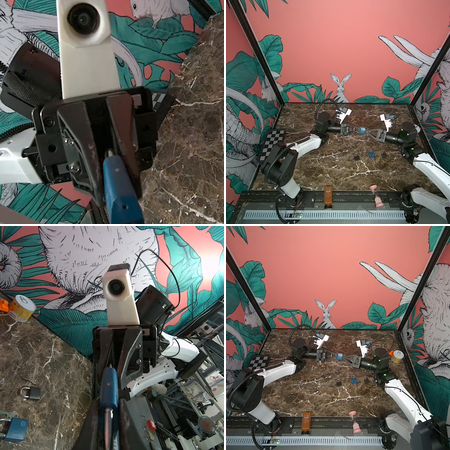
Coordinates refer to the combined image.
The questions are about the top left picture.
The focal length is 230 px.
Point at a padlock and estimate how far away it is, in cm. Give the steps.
Position in the image: (121, 198)
Opposite edges: (108, 215), (141, 209)
Apparent size = sqrt((141 - 108)^2 + (215 - 209)^2) = 34 px
Real size: about 1.4 cm
Distance from the camera = focal length * real size / apparent size = 230 * 1.4 / 34 = 9.5 cm
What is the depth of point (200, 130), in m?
0.544
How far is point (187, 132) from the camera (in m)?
0.579
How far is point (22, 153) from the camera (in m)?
0.295
